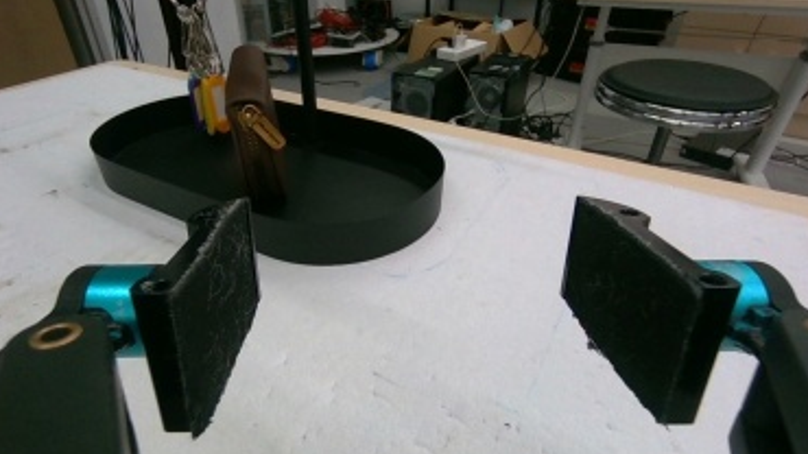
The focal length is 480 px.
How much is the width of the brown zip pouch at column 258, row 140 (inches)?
1.0 in
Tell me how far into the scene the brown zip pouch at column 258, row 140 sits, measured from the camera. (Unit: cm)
29.5 cm
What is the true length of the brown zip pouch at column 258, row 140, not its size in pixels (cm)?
11.2 cm
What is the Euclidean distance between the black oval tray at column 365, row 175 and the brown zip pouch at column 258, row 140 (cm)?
10.3 cm
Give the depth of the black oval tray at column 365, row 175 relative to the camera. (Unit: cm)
37.4 cm
